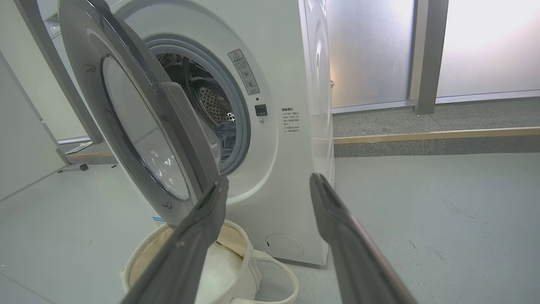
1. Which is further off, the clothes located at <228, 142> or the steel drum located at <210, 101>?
steel drum
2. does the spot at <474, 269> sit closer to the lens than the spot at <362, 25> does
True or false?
true
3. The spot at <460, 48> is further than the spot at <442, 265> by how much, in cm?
47.6
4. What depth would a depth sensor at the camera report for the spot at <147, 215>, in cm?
102.3
